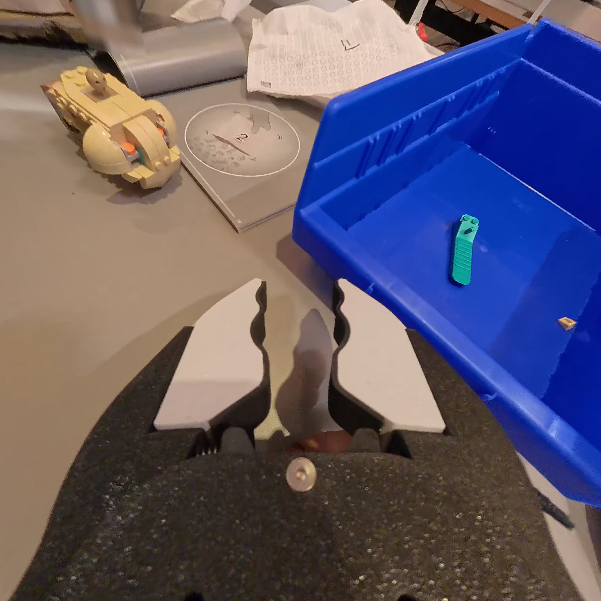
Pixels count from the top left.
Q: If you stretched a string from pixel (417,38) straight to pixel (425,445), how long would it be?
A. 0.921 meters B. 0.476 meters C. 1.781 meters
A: B
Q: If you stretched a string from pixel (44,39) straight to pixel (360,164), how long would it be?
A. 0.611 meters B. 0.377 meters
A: B
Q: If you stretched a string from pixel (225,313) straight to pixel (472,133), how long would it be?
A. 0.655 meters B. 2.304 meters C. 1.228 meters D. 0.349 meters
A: D
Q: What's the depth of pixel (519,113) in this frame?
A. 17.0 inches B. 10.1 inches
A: B
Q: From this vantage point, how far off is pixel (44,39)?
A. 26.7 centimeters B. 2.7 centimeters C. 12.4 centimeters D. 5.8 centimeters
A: A
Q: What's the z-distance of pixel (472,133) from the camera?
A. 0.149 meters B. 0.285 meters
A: B
